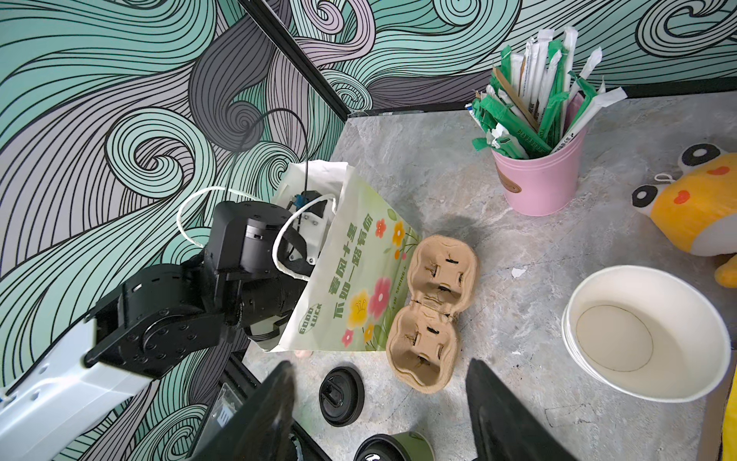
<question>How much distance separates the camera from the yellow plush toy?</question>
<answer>30.0 cm</answer>
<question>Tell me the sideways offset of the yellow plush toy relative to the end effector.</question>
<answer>Right 34.8 cm</answer>
